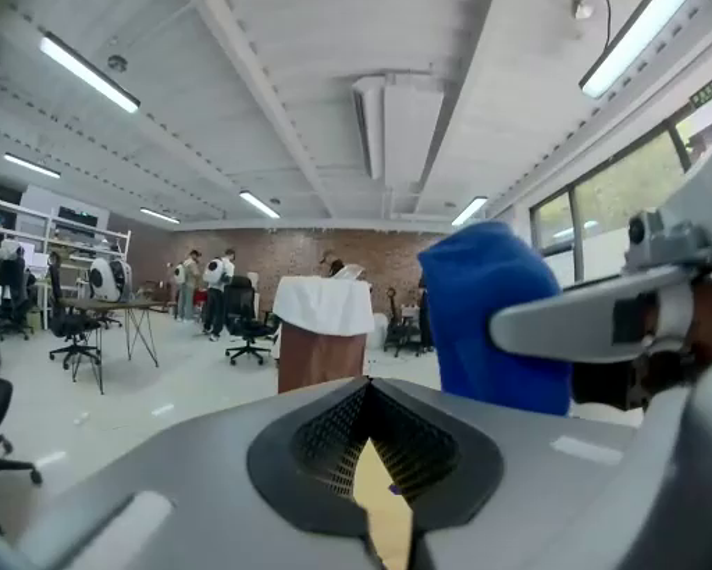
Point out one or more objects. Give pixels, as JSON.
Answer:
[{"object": "white ribbed ceiling", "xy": [323, 28]}]

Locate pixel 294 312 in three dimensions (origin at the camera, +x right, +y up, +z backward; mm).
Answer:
(-254, -112, -844)

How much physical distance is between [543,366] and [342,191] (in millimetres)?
3780

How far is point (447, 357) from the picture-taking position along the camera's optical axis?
0.367 feet

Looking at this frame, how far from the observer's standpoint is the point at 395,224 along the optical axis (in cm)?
428.3

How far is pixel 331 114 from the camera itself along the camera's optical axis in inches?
70.62

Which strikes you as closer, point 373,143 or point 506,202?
point 373,143

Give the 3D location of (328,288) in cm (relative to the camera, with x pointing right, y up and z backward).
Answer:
(-11.3, -1.5, -87.3)

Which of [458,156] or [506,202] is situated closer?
[458,156]

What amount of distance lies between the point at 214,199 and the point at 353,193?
2855 mm

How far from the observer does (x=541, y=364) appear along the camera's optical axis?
3.02 inches

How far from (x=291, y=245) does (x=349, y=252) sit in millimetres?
1276

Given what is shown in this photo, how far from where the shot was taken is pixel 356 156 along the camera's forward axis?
2.50 metres

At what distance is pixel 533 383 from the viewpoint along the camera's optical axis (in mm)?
78

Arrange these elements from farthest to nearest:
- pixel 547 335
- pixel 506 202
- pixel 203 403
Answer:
1. pixel 506 202
2. pixel 203 403
3. pixel 547 335

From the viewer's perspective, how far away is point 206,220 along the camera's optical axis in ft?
14.67

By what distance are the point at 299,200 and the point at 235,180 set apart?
119.6cm

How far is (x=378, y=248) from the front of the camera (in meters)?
4.28
